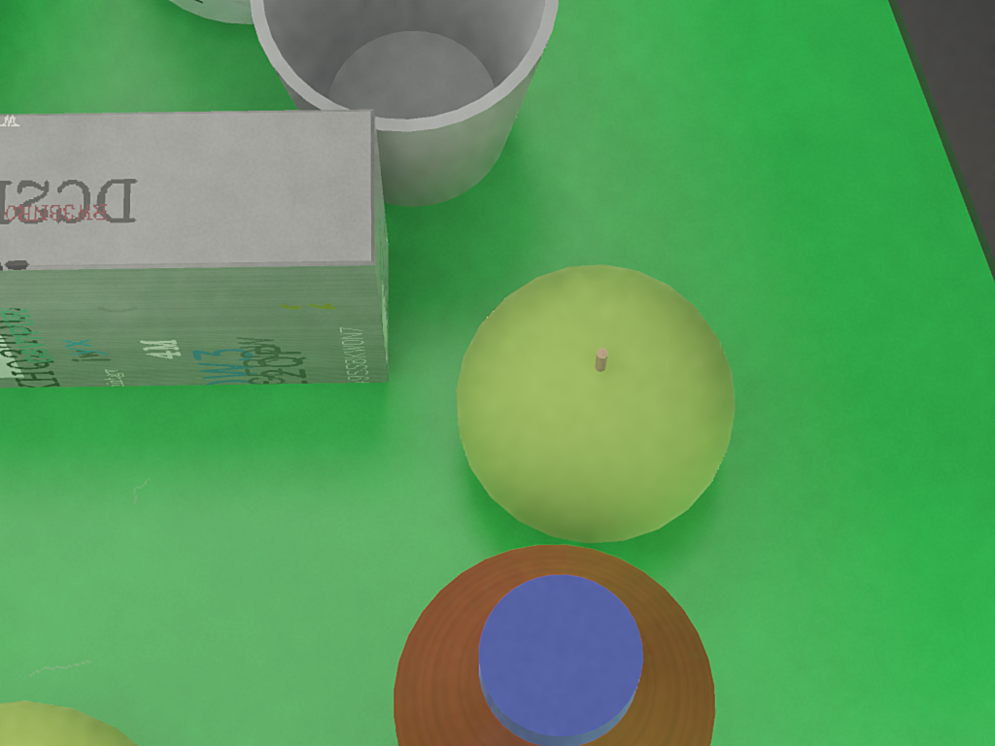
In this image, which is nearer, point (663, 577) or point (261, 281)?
point (261, 281)

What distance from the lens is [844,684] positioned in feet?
2.164

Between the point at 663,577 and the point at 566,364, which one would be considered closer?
the point at 566,364

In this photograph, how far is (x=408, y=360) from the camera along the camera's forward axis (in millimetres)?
683

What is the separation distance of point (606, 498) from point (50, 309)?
134 millimetres

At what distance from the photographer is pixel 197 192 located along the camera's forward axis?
59.9 cm

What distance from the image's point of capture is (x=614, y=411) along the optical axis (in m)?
0.617

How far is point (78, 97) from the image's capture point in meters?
0.703

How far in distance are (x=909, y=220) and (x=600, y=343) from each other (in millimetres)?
114

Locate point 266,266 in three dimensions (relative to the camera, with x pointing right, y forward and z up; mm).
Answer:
(-50, 595, 23)

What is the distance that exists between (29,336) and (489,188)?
0.127 m

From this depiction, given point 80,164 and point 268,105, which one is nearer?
point 80,164

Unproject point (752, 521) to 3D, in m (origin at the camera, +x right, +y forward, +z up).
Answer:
(0.063, 0.671, -0.036)

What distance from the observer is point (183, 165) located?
0.601 metres

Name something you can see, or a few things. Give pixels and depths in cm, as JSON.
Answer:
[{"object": "cup", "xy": [413, 78], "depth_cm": 70.1}]

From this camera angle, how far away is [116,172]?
60.1 cm

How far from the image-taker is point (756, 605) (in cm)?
66.5
